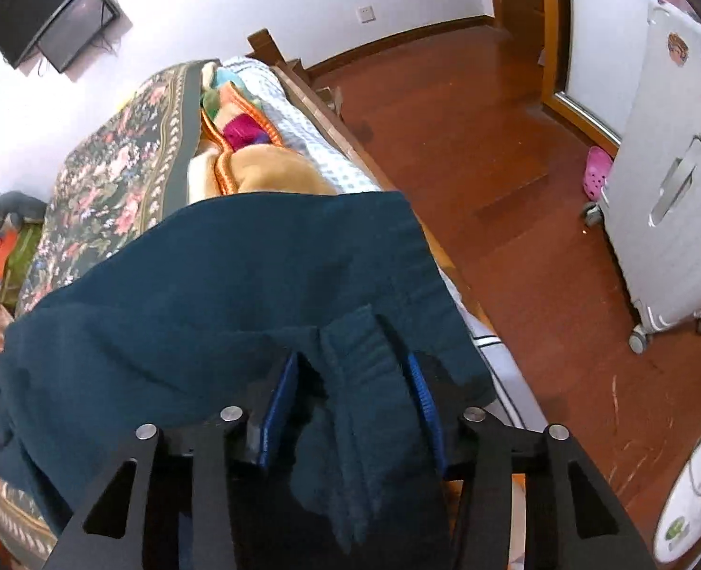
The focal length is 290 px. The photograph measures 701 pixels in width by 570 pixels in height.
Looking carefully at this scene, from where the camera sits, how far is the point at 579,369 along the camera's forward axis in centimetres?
47.3

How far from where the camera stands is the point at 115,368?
102 millimetres

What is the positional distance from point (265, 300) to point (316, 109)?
47.3cm

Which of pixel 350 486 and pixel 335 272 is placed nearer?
pixel 350 486

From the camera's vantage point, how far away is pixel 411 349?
0.111 metres

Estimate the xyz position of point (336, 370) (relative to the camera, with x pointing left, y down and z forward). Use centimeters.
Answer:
(0.5, 3.3, 11.0)

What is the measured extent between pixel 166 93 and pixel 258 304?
0.424 m

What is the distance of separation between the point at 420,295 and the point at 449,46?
1693 millimetres

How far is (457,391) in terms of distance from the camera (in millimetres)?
82

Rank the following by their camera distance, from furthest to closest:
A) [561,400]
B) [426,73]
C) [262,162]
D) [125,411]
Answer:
[426,73] > [561,400] > [262,162] > [125,411]

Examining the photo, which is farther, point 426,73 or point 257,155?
point 426,73

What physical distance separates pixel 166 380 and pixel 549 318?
681 mm

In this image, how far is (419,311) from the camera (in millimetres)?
118

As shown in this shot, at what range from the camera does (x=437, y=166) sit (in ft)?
2.607

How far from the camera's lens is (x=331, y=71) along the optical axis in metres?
1.277

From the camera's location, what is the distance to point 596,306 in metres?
0.503

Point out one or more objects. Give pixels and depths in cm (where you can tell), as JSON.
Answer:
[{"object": "red wooden floor", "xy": [501, 186], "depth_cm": 70.3}, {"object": "white appliance", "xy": [696, 495]}, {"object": "ribbed hem", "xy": [364, 367], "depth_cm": 10.6}, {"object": "white suitcase", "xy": [682, 186]}]

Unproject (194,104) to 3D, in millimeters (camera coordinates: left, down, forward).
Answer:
(175, -205, 251)
